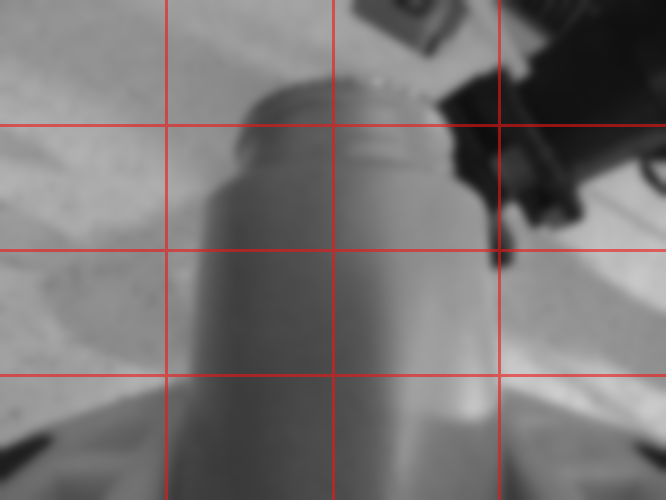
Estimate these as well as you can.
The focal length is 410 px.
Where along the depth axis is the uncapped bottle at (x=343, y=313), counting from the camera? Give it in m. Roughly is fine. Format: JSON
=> {"value_m": 0.05}
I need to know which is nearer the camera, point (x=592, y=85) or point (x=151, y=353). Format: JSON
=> {"value": "point (x=592, y=85)"}
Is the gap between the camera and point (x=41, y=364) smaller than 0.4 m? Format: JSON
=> {"value": true}
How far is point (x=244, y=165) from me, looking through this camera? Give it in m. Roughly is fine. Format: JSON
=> {"value_m": 0.07}
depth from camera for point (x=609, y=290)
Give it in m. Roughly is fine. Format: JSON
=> {"value_m": 0.30}
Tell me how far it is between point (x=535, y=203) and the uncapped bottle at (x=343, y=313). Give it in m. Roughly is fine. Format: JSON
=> {"value_m": 0.13}
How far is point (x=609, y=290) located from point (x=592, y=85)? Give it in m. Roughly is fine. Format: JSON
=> {"value_m": 0.22}
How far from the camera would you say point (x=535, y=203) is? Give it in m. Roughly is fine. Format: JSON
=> {"value_m": 0.16}
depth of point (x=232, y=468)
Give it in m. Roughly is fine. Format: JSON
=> {"value_m": 0.05}
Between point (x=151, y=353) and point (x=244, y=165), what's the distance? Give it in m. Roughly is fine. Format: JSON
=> {"value_m": 0.15}
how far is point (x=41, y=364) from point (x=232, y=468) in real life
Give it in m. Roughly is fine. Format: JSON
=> {"value_m": 0.17}
